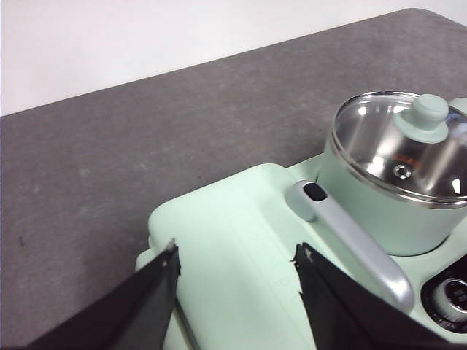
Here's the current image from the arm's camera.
- What is the forward (approach-axis) distance from the jaw tips to the lid at pixel (401, 141)?
A. 0.209 metres
B. 0.737 metres
C. 0.393 metres
- A. 0.209 metres
- Would the gripper still be short of the knob at pixel (449, 294) after advancing 0.071 metres in the direction it points?
A. Yes
B. No
- A. Yes
- The gripper needs to line up with the lid at pixel (401, 141); what side-to-side move does that take?
A. left 0.157 metres
B. right 0.157 metres
- B. right 0.157 metres
- Please give the horizontal and the vertical move that line up the jaws with the knob at pixel (449, 294).
A. right 0.182 metres and down 0.127 metres
B. right 0.182 metres and up 0.127 metres
C. left 0.182 metres and down 0.127 metres
D. left 0.182 metres and up 0.127 metres
- A. right 0.182 metres and down 0.127 metres
